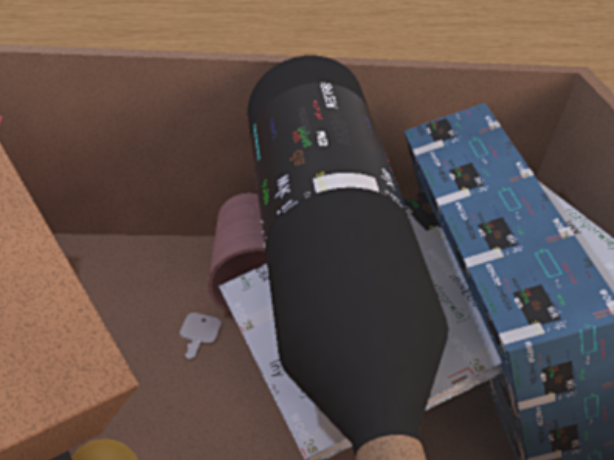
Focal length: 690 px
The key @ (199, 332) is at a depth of 51.7 centimeters.
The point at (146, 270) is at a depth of 56.9 centimeters.
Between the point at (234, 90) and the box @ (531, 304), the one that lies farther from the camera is the point at (234, 90).
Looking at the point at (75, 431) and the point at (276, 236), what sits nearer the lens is the point at (75, 431).
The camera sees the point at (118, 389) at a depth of 26.5 centimeters.
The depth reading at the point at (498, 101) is 57.2 centimeters.
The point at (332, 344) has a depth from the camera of 32.3 centimeters.
